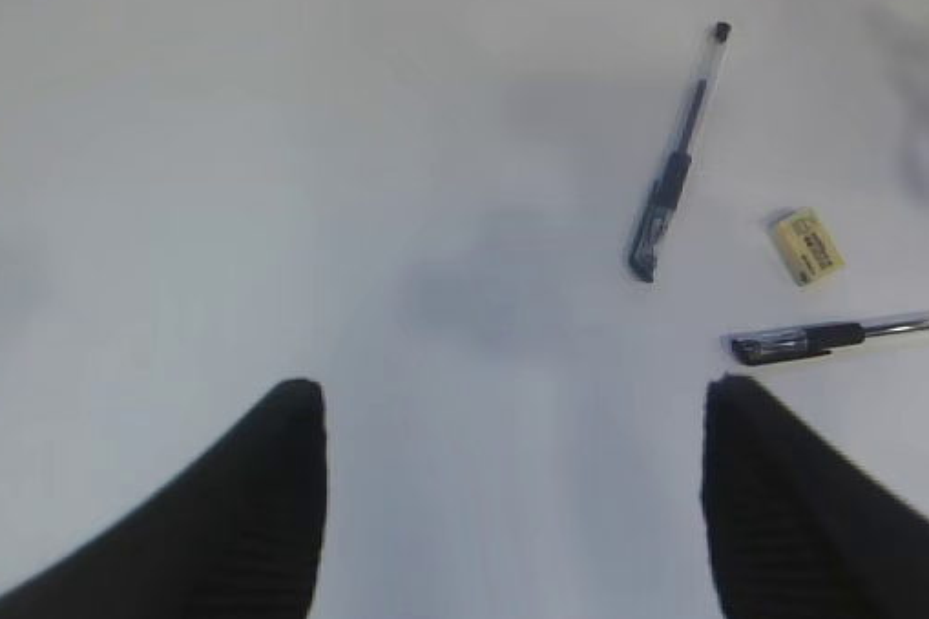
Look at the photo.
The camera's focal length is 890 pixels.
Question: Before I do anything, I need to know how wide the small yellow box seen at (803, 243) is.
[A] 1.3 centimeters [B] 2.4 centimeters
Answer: B

